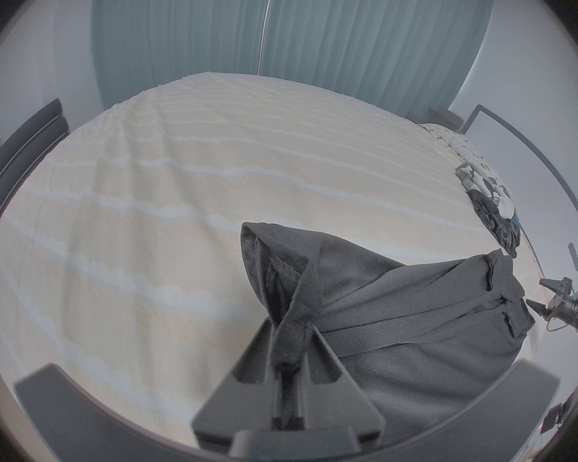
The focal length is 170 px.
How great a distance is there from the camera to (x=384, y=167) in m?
0.298

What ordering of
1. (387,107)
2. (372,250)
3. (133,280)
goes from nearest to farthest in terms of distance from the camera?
(133,280)
(372,250)
(387,107)

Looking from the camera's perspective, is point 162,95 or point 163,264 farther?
point 162,95

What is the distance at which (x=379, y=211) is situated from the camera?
8.32 inches

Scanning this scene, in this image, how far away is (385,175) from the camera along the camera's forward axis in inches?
10.99

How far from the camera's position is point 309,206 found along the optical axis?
18.7 centimetres

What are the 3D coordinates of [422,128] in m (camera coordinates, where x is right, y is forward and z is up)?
(0.944, 0.885, 0.719)

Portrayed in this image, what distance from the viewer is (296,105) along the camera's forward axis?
43.3 centimetres

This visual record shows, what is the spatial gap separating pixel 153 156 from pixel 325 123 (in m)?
0.372

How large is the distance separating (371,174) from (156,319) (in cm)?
33.1

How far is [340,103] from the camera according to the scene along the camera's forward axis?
610mm

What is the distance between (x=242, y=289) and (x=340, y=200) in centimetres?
15.4

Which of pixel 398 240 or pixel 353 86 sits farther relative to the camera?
pixel 353 86

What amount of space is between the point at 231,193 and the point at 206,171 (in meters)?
0.052

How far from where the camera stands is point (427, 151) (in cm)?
51.3

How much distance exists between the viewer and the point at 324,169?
24.0 cm

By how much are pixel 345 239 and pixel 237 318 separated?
0.411 ft

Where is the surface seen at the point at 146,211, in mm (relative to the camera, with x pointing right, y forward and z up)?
(-141, 137, 19)

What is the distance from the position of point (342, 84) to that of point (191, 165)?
1427 mm

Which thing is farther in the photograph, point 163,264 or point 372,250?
point 372,250

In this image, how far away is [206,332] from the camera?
0.097 m

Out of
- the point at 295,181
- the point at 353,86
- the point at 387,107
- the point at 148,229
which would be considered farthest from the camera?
the point at 387,107

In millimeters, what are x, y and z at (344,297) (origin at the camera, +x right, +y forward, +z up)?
(47, 134, -56)
